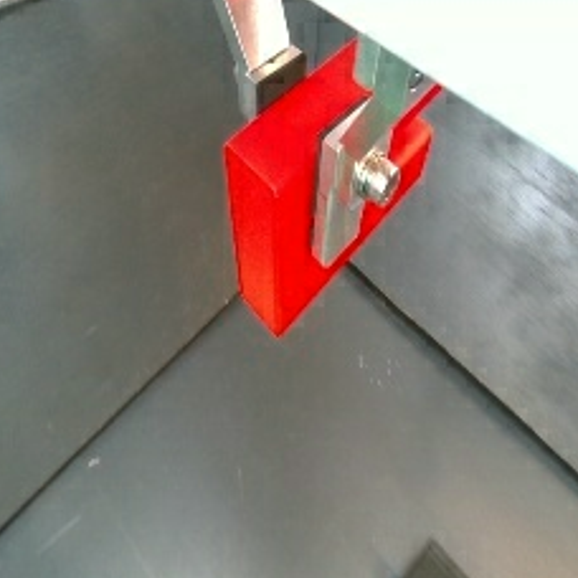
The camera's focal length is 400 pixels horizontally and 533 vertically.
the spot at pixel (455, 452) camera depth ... 31.2 cm
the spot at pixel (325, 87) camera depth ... 13.8 cm
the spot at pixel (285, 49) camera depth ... 14.2 cm
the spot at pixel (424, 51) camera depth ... 7.7 cm
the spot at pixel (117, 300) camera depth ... 29.1 cm
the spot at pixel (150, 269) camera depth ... 30.5 cm
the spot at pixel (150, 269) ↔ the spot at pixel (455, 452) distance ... 26.0 cm
